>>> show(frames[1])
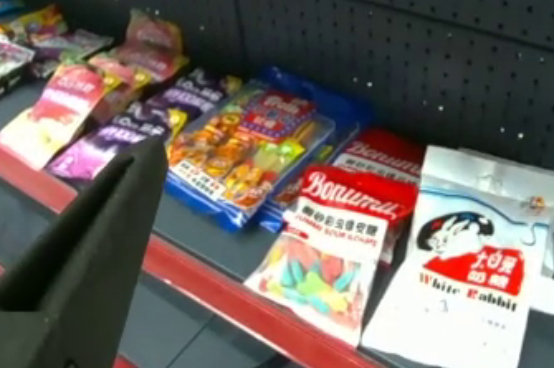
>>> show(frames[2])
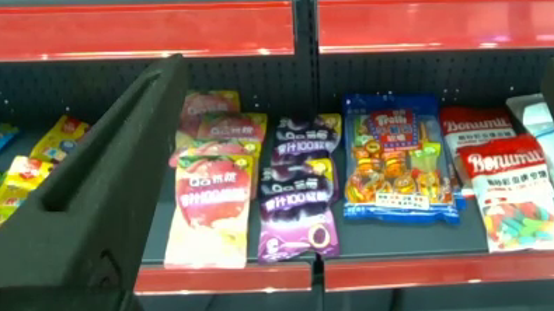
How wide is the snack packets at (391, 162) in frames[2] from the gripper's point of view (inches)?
Approx. 5.9 inches
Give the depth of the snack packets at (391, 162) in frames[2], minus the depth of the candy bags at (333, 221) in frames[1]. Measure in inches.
5.4 inches
